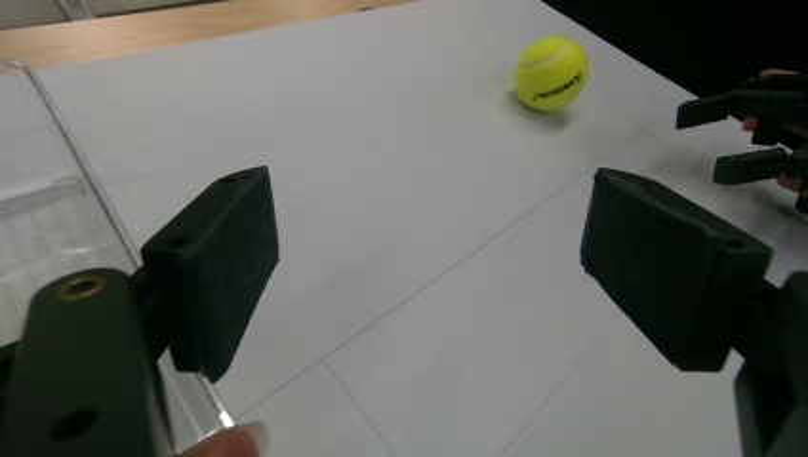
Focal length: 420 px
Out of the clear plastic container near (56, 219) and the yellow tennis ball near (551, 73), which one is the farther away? the yellow tennis ball
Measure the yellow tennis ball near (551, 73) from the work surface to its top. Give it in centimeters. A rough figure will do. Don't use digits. six centimetres
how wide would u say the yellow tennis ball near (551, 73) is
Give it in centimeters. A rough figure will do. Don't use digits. six centimetres
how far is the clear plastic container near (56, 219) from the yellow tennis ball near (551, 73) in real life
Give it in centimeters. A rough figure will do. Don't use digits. thirty-eight centimetres
